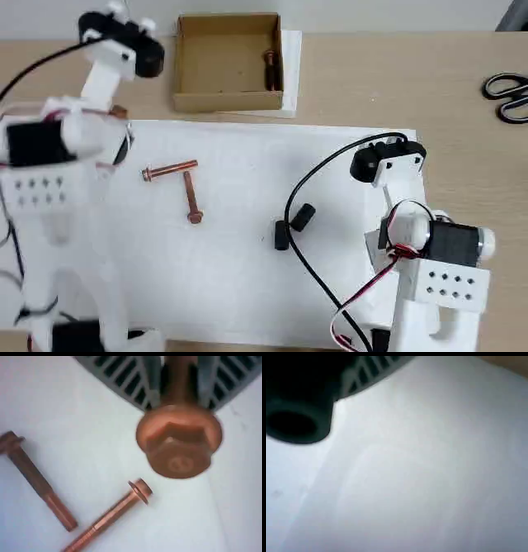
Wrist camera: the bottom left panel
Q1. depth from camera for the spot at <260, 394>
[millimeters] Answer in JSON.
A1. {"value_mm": 256}

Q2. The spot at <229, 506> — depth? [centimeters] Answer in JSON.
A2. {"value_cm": 26.9}

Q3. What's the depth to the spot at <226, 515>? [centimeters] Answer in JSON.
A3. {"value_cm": 27.0}

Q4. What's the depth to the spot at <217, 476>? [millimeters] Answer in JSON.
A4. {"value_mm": 274}

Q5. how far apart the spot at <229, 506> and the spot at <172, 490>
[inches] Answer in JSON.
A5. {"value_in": 3.2}

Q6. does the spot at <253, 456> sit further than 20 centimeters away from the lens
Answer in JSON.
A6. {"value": true}

